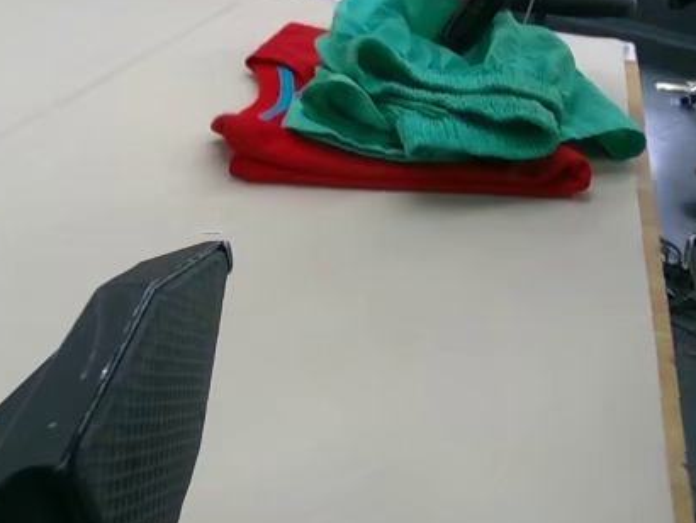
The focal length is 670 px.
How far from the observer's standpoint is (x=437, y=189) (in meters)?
0.381

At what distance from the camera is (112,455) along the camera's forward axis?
6.4 centimetres

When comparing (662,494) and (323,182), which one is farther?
(323,182)

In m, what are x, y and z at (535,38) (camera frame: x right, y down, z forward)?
(0.133, -0.159, 0.459)

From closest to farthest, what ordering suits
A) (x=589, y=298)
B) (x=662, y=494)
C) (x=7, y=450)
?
(x=7, y=450), (x=662, y=494), (x=589, y=298)

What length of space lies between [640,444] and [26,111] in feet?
1.360

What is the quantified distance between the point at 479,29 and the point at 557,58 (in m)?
0.064

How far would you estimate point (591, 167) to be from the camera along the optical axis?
1.375 ft

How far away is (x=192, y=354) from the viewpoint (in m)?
0.087

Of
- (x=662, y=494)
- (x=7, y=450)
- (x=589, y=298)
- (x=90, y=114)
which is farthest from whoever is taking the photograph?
(x=90, y=114)

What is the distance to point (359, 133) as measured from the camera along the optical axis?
1.270ft

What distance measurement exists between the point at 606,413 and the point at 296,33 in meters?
0.424

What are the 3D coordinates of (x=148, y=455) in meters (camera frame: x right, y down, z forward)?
(-0.021, 0.020, 0.072)

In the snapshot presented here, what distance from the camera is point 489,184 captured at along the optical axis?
38.0 centimetres

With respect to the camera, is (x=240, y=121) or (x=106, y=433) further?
(x=240, y=121)

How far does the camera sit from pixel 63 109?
1.487ft

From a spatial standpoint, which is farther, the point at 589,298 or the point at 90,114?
the point at 90,114

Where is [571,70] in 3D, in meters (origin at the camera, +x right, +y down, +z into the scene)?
(0.147, -0.126, 0.425)

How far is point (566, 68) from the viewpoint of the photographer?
0.424m

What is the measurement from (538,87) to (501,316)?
0.542 feet

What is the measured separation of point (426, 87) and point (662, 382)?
0.211 m

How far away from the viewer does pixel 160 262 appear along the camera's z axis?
9.1cm

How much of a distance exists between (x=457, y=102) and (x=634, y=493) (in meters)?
0.231
